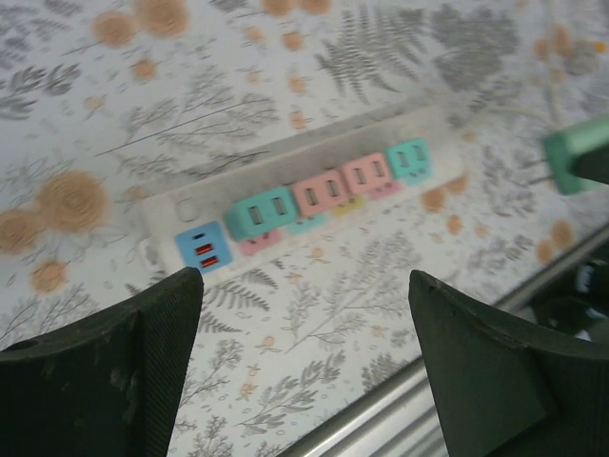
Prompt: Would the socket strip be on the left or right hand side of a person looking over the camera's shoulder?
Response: Left

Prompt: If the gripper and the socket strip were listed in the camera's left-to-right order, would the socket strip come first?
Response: Yes

